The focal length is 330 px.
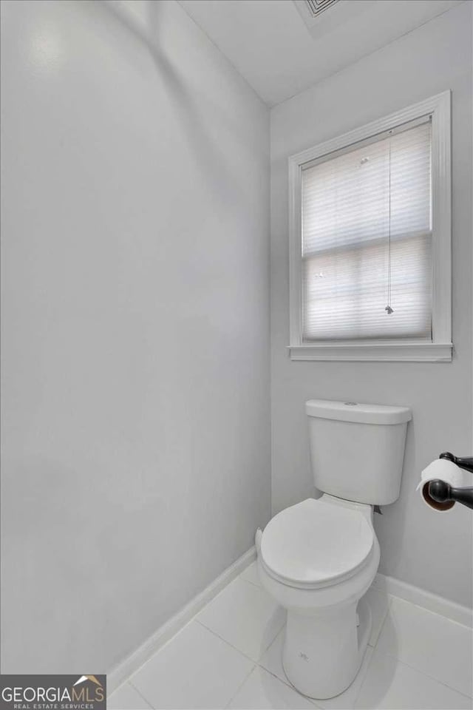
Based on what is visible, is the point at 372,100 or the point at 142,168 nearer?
the point at 142,168

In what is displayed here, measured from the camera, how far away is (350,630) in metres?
1.11

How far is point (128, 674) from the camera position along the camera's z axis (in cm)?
112

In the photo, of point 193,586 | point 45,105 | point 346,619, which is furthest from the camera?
point 193,586

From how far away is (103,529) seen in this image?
3.45 ft

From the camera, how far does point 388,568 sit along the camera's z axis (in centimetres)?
150

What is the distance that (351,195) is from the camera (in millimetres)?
1606

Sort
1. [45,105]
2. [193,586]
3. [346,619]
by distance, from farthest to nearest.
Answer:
[193,586] → [346,619] → [45,105]

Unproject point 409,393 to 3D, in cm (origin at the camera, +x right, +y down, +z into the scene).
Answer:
(75, 16, 144)

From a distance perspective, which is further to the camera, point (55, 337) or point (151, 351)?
point (151, 351)

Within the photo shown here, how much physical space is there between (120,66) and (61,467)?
1.27 metres

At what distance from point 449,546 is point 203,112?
2070 mm

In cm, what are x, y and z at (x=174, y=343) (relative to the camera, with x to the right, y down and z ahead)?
(-24, -4, 129)

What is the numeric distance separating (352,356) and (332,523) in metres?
0.74

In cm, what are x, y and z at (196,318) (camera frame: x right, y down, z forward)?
(-17, -15, 138)

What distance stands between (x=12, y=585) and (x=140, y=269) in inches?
37.9

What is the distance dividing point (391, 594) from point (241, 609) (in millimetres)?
669

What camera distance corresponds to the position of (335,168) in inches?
65.1

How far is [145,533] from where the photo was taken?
1.19 m

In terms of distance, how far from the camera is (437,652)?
1202 mm

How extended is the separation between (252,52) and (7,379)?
5.71ft

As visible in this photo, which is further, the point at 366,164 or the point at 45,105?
the point at 366,164

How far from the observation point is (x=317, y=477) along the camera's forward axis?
153 cm
